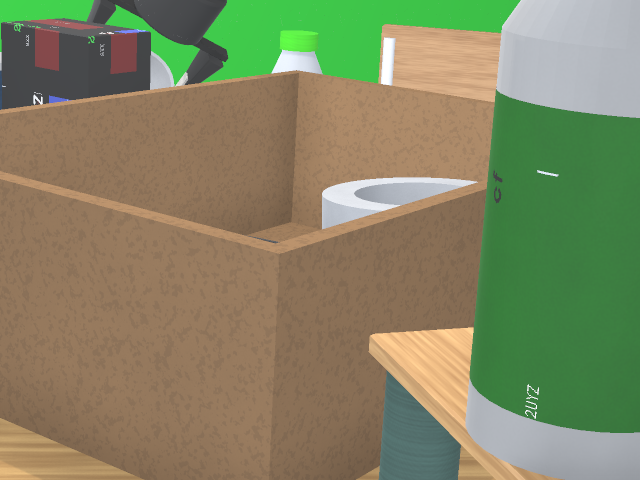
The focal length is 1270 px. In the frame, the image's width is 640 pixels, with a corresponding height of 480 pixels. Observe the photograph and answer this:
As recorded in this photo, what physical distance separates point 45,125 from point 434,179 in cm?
24.3

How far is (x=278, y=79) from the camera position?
93.9 centimetres

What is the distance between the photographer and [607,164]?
31.7cm

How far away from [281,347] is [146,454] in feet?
0.316

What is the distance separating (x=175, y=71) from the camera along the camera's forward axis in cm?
423.9

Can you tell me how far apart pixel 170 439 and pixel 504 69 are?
0.896ft

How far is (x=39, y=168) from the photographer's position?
768 millimetres

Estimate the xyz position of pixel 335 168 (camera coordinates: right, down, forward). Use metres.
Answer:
(0.012, -0.054, 0.954)

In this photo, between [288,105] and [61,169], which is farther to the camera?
[288,105]

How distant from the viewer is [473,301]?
63.1cm

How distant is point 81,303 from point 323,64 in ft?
13.229

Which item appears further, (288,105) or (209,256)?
(288,105)

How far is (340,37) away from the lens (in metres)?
4.550

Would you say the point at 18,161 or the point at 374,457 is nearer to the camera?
the point at 374,457

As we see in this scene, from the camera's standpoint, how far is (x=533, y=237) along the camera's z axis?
0.331 metres

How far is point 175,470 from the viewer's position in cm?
54.9

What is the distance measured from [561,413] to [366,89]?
1.997ft

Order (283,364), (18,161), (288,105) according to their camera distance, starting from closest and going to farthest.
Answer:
(283,364)
(18,161)
(288,105)

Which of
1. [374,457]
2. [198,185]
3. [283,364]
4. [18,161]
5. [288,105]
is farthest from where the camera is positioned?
[288,105]

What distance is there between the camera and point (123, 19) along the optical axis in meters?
4.093

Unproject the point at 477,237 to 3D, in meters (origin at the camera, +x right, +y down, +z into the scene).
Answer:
(0.077, -0.001, 0.621)

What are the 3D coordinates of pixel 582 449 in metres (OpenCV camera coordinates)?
(0.070, 0.056, 0.337)

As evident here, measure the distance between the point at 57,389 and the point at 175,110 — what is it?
0.312 meters
